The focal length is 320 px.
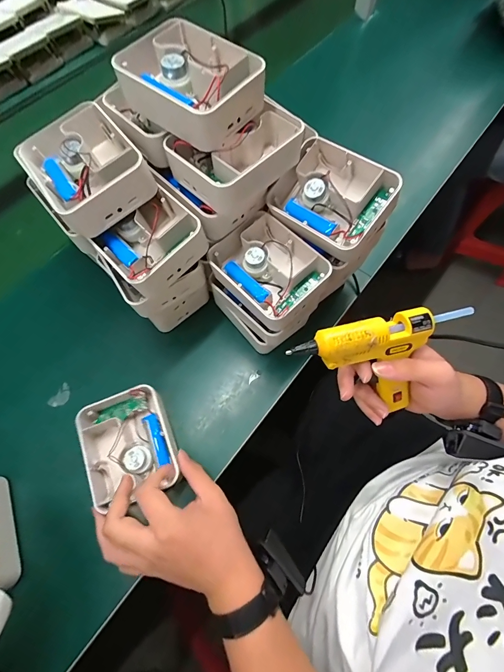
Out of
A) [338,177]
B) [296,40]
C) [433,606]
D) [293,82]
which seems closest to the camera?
[433,606]

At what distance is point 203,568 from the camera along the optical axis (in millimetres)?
307

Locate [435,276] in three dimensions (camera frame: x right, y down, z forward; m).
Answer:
(0.805, -0.262, 1.394)

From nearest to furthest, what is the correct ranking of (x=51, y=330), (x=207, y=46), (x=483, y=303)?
(x=207, y=46)
(x=51, y=330)
(x=483, y=303)

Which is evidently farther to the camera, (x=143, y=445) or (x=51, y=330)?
(x=51, y=330)

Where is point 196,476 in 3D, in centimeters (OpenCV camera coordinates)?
(-6.5, 16.4, 36.5)

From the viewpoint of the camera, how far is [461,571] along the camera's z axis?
26.0cm

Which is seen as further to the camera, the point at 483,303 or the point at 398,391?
the point at 483,303

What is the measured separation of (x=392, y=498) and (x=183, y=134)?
0.484 m

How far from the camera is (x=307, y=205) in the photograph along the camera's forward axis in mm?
380

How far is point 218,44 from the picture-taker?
325 mm

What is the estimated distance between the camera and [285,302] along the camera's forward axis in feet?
1.236

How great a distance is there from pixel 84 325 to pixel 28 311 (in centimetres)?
8.6

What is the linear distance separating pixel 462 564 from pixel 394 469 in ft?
0.646

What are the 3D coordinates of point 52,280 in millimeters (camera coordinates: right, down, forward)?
(-348, -96, 551)

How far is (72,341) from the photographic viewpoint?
0.564m

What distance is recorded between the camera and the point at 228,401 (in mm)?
437

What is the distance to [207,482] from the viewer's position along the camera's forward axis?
362 millimetres

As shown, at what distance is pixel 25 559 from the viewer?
36.9cm

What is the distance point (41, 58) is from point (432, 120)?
1105 mm

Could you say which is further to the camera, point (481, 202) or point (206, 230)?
point (481, 202)

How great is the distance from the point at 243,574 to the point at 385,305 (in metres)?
1.433

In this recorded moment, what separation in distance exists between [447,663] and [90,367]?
580 mm
